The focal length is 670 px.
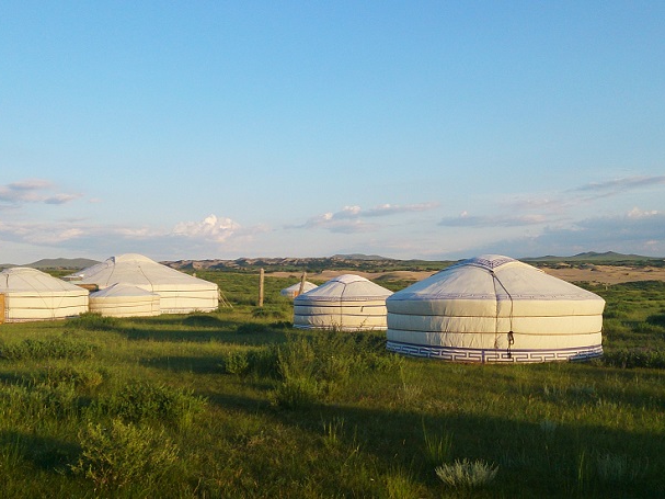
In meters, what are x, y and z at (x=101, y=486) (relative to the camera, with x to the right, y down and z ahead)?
(-1.49, 1.53, 4.27)

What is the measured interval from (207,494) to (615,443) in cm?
328

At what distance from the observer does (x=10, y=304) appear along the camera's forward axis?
21.8m

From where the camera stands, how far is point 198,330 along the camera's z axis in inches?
683

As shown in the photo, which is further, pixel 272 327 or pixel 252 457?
pixel 272 327

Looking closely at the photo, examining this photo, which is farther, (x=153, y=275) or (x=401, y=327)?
(x=153, y=275)

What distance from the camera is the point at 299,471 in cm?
477

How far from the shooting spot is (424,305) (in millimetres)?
11585

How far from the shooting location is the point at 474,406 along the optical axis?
6.95 metres

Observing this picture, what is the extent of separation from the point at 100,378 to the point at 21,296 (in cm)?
1592

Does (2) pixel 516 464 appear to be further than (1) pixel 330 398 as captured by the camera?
No

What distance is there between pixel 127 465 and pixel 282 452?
130 cm

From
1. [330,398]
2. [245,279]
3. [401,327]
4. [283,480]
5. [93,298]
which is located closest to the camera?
[283,480]

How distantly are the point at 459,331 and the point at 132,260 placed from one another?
21455 mm

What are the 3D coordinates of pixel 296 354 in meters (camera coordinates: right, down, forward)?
(-0.46, 1.35, 8.54)

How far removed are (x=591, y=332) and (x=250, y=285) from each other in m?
42.8

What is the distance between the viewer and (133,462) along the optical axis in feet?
14.5

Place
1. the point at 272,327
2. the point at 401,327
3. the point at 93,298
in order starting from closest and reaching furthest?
the point at 401,327, the point at 272,327, the point at 93,298

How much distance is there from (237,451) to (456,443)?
1.76m

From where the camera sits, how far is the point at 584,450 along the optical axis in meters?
4.81

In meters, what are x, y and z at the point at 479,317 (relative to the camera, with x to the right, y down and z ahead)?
(2.45, 1.14, 11.21)

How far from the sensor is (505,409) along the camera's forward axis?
22.4 feet

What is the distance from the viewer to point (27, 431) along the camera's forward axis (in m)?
5.44
